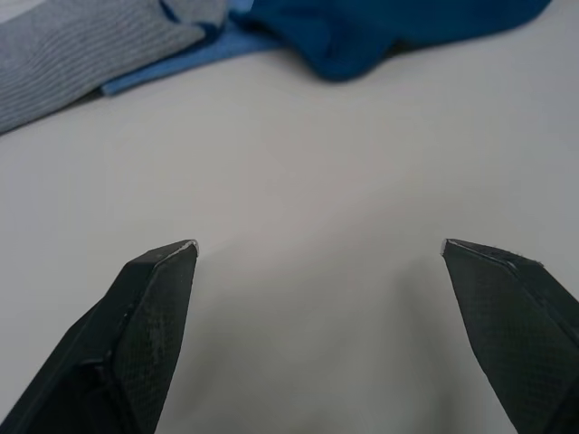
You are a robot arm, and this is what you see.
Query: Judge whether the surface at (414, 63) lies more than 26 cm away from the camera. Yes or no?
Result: no
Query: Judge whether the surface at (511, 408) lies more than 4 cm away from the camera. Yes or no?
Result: yes
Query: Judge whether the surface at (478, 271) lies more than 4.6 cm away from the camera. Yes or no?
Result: yes
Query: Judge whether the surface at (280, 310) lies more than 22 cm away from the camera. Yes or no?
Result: no
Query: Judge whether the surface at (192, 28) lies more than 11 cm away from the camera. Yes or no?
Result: yes
